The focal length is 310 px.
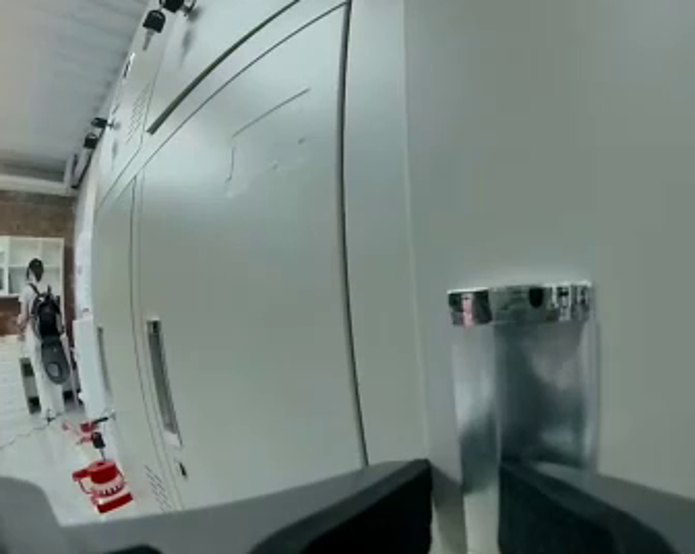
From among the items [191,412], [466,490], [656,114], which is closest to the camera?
[656,114]

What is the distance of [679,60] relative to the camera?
49 mm

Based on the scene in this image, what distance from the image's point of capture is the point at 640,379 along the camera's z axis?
0.182ft

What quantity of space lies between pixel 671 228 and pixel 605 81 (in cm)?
5.0

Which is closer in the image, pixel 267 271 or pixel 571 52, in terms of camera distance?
pixel 571 52

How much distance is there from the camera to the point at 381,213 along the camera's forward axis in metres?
0.114

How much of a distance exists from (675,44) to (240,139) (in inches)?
7.94

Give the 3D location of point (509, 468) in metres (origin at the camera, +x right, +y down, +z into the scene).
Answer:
(0.049, 0.064, 0.081)

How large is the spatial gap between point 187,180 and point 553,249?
0.774 ft

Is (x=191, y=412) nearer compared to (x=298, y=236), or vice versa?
(x=298, y=236)

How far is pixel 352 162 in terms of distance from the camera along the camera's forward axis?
124 millimetres

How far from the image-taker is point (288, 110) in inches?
6.07

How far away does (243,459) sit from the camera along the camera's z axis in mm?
181

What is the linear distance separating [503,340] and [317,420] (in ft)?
0.292

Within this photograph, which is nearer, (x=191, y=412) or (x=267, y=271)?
(x=267, y=271)

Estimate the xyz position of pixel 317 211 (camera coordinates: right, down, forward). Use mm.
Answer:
(-13, -27, 136)

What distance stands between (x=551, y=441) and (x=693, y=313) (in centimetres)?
6.2

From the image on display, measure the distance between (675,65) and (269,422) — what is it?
0.222 metres

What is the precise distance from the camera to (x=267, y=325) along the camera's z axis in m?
0.156

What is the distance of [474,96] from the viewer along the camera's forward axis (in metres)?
0.093

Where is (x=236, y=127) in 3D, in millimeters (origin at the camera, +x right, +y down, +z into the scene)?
(-68, -87, 185)

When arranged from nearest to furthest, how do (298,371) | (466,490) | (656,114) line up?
(656,114) < (466,490) < (298,371)

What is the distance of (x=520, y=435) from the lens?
8.5 cm
